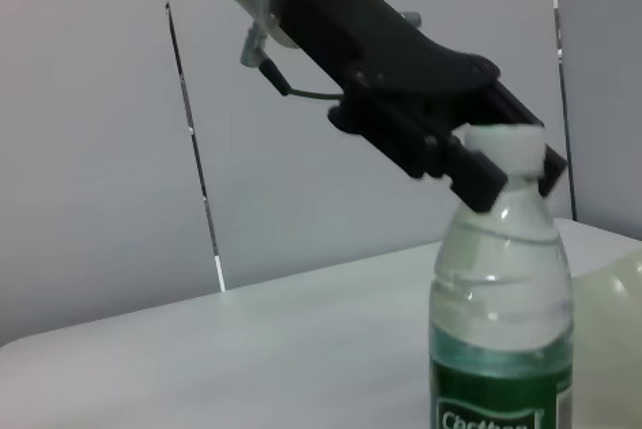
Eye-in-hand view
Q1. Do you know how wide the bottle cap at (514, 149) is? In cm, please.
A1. Somewhere near 1.8 cm.

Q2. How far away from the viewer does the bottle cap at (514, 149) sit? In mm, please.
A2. Around 320 mm.

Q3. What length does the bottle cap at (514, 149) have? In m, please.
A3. 0.030 m end to end.

